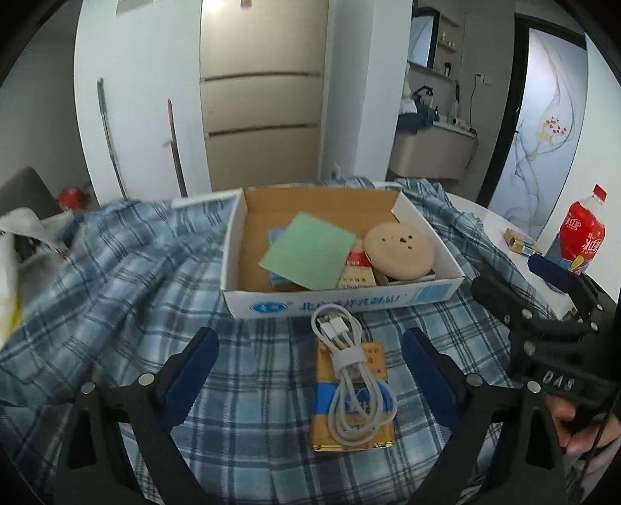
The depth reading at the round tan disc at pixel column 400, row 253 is 24 centimetres.
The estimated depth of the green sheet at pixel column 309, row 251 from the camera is 23 centimetres.
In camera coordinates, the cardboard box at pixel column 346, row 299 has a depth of 21 centimetres.
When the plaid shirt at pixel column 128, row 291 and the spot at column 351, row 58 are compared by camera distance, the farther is the spot at column 351, row 58.
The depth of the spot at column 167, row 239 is 28 centimetres.
